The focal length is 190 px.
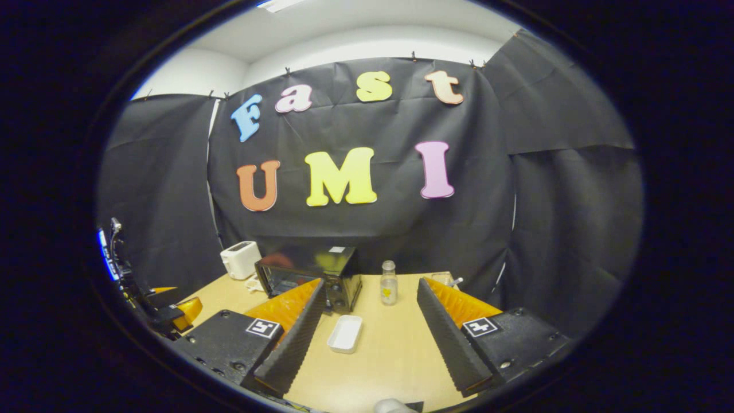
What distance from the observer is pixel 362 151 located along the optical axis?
831mm

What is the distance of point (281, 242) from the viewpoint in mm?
921

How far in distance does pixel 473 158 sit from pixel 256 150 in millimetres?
1175

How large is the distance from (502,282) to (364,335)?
875mm

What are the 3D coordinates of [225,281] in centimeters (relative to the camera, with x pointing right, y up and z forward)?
(-73.1, -40.5, 65.0)

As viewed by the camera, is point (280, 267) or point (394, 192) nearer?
point (280, 267)

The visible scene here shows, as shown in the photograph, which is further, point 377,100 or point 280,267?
point 377,100

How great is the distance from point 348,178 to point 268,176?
0.46 m

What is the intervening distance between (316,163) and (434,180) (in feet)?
1.90

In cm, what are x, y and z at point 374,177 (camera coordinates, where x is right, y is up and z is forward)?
(2.9, 18.1, 84.0)

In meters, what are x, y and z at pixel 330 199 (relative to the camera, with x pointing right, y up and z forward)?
(-0.189, 0.069, 0.883)

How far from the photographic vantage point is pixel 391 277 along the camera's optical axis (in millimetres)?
557

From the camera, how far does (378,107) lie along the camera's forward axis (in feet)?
2.57

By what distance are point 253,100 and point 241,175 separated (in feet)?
1.90

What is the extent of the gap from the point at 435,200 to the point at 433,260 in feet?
1.13

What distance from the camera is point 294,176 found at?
0.87 meters

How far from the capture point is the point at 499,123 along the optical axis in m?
0.69

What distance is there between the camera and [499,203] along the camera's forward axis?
2.522 feet

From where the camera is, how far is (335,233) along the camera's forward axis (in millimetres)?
896

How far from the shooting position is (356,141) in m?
0.83

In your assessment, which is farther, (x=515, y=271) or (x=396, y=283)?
(x=515, y=271)
